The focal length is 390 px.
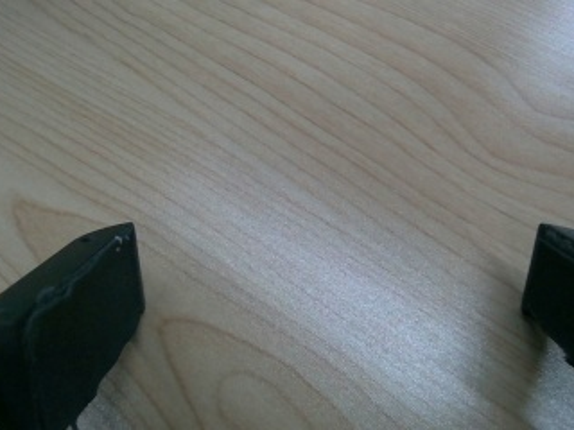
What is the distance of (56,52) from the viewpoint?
140 millimetres

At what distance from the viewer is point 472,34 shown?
13.9cm

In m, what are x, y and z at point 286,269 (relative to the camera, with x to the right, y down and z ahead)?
(0.000, 0.014, 0.101)

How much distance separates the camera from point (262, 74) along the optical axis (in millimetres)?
132

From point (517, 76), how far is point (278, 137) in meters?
0.084

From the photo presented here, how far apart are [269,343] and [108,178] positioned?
0.067 metres

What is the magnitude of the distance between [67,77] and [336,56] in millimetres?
92

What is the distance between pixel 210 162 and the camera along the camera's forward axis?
0.117 metres

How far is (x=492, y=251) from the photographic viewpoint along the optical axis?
10.2 cm

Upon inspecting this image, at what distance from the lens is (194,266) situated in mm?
103

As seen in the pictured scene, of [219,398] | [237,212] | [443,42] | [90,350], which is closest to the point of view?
[90,350]

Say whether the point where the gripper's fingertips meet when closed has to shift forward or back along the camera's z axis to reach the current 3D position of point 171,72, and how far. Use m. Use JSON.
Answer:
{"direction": "forward", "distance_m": 0.022}

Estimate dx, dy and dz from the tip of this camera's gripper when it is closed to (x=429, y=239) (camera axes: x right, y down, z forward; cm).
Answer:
(2.7, 0.0, -0.8)

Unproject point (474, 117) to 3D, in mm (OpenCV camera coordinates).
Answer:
(60, -31, 122)

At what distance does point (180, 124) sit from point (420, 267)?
0.084 meters

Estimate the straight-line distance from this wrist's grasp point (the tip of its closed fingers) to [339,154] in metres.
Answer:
0.025

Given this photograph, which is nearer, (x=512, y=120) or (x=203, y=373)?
(x=203, y=373)

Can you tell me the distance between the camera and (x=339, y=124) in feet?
0.400

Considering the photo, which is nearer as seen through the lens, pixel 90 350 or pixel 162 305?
pixel 90 350

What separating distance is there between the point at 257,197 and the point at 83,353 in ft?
0.197

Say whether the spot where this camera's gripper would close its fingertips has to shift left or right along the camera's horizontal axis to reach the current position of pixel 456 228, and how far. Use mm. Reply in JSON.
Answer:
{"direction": "right", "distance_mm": 34}

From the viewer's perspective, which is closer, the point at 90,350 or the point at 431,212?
the point at 90,350

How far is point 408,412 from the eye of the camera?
8.6 cm

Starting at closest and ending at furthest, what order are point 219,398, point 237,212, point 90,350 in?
point 90,350, point 219,398, point 237,212

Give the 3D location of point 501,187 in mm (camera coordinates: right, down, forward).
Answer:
(62, -8, 111)

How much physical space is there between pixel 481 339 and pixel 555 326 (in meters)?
0.019

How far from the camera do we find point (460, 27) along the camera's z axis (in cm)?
14.1
